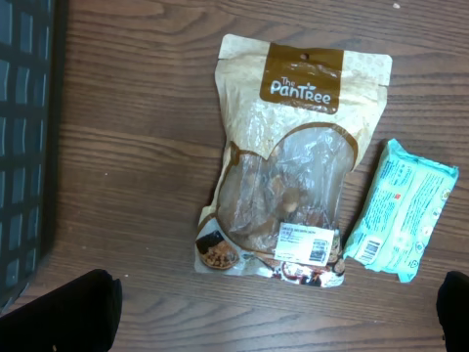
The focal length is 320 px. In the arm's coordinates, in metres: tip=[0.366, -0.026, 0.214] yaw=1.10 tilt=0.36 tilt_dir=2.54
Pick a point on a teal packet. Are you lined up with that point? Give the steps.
Teal packet: at (414, 181)
Spot straight below the gripper: (257, 191)
Error right in the image ≈ 0.144 m
Error up in the image ≈ 0.012 m
Image right, in the arm's axes = (cos(yaw), sin(yaw)) = (cos(1.10), sin(1.10)) = (0.454, 0.891)
Image up, in the arm's axes = (-sin(yaw), cos(yaw)) = (-0.891, 0.454)
Move = error right × image right + error up × image up = 0.144 × (0.454, 0.891) + 0.012 × (-0.891, 0.454) = (0.055, 0.134) m
New position = tip + move = (0.366, -0.026) + (0.055, 0.134) = (0.421, 0.108) m
Length of the move = √(0.055² + 0.134²) = 0.145 m
Lined up (within 0.02 m)? 0.145 ≥ 0.02, so no
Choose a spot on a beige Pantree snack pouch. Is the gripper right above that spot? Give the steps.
Beige Pantree snack pouch: at (303, 96)
Spot straight below the gripper: (257, 191)
Error right in the image ≈ 0.039 m
Error up in the image ≈ 0.086 m
Image right, in the arm's axes = (cos(yaw), sin(yaw)) = (cos(1.10), sin(1.10)) = (0.454, 0.891)
Image up, in the arm's axes = (-sin(yaw), cos(yaw)) = (-0.891, 0.454)
Move = error right × image right + error up × image up = 0.039 × (0.454, 0.891) + 0.086 × (-0.891, 0.454) = (-0.059, 0.074) m
New position = tip + move = (0.366, -0.026) + (-0.059, 0.074) = (0.307, 0.048) m
Length of the move = √((-0.059)² + 0.074²) = 0.095 m
Lined up (within 0.02 m)? 0.095 ≥ 0.02, so no
